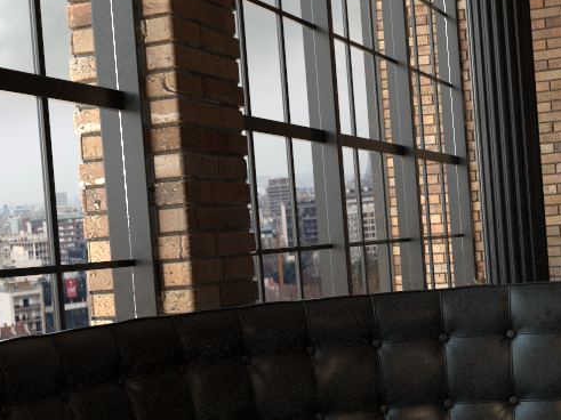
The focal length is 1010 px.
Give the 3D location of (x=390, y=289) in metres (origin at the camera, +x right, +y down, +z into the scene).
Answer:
(0.62, 0.45, 5.70)

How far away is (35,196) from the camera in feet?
9.91

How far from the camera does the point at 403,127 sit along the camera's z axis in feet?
20.0

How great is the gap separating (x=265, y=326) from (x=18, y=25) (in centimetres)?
117

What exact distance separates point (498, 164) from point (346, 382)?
35.1 inches

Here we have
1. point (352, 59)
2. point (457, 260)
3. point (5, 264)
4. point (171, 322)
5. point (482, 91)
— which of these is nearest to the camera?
point (171, 322)

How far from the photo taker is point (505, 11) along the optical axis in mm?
3062

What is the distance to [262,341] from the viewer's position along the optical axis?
257cm

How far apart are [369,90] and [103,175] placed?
8.62ft

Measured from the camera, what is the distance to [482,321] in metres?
2.63

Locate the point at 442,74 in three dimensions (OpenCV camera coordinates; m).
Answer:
(1.13, -0.95, 7.06)

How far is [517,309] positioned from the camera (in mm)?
2606

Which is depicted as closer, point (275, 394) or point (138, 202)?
point (275, 394)

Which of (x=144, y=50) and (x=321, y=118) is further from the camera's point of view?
(x=321, y=118)

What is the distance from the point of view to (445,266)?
6.74 m

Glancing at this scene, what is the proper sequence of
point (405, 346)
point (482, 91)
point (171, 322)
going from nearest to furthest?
point (171, 322), point (405, 346), point (482, 91)

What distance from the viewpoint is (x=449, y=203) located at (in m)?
6.96

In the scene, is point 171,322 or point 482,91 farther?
point 482,91

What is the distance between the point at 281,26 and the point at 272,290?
3.96 feet

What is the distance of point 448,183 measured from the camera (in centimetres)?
697

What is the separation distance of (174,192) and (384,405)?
113cm

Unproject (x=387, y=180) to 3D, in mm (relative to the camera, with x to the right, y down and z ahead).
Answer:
(619, -168, 5824)

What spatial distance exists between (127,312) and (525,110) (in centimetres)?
144
